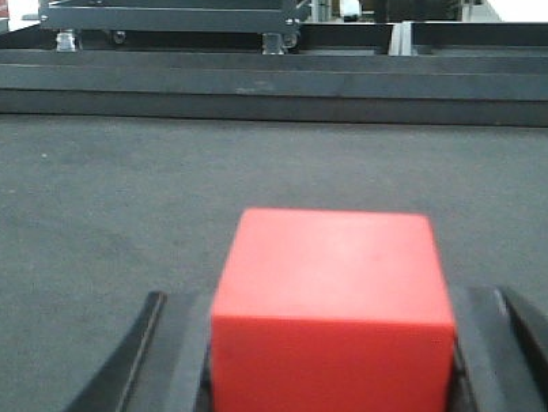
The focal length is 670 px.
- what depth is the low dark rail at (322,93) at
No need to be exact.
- 97 centimeters
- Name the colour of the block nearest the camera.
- The block nearest the camera is red.
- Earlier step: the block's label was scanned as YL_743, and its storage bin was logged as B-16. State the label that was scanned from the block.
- The label scanned from the block was YL_743.
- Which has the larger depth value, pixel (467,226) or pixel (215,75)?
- pixel (215,75)
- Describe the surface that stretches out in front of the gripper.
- It is a flat, dark grey surface that looks like a mat.
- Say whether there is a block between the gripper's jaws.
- Yes, there is a block between the gripper's jaws.
